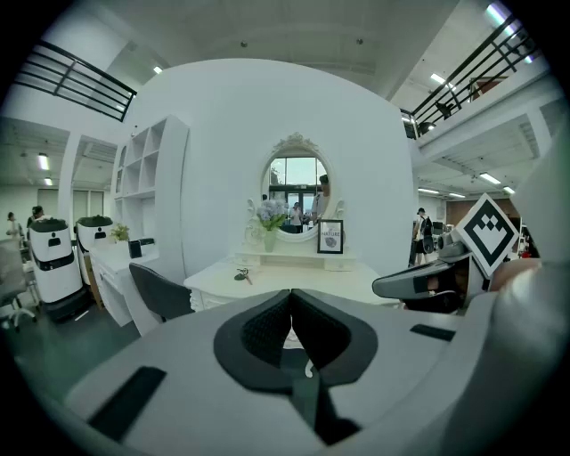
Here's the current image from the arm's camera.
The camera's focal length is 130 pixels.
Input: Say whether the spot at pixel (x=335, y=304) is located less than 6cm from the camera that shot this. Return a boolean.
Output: False
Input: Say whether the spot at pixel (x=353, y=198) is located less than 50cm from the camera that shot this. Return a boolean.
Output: False
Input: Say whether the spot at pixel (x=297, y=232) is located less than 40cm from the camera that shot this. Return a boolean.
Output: False
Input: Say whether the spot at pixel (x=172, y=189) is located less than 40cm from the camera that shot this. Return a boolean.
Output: False
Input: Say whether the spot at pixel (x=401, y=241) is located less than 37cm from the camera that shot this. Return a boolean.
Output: False
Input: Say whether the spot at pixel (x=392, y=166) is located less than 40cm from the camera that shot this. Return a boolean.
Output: False
